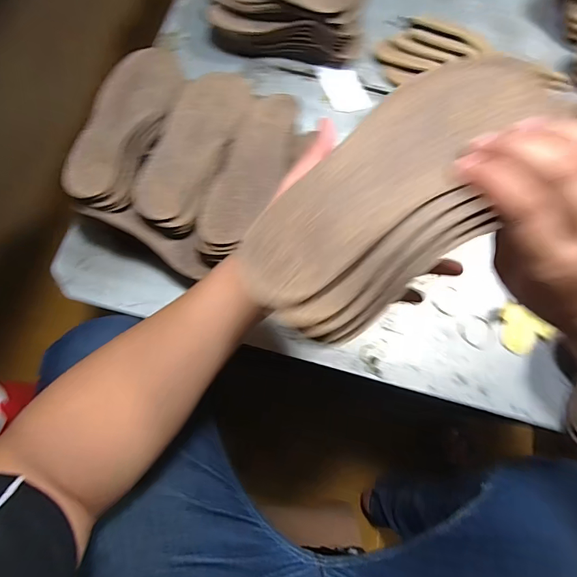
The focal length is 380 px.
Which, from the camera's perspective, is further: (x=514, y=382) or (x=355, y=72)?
(x=355, y=72)

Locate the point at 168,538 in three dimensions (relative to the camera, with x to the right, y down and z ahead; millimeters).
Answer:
(-118, 242, 371)

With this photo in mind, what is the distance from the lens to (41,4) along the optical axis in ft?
3.236

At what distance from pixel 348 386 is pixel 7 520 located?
81.5cm

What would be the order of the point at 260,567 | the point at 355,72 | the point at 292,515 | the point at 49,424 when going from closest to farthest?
1. the point at 49,424
2. the point at 260,567
3. the point at 355,72
4. the point at 292,515

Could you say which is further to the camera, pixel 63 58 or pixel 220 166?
pixel 63 58

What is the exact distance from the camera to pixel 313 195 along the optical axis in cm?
24.9

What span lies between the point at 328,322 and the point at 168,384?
0.529ft

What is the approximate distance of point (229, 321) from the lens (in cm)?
34.4

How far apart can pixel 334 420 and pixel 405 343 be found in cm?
50.3

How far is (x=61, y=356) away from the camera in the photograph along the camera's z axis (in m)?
0.422

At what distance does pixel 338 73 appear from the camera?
633 mm

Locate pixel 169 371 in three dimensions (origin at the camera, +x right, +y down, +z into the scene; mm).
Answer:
(-102, 70, 319)

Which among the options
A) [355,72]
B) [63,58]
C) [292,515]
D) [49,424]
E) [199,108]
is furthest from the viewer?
[63,58]

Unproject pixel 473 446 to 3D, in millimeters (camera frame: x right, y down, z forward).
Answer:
(412, 354, 907)

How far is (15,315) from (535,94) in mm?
1255

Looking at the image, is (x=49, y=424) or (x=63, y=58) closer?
(x=49, y=424)

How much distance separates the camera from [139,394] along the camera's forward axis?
1.008 feet

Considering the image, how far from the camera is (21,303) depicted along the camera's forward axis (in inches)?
42.13

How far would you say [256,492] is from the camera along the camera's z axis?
89.1 centimetres

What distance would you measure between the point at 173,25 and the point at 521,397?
2.543ft

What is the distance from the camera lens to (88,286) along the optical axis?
49.1 cm

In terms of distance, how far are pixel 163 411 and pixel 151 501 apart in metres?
0.118
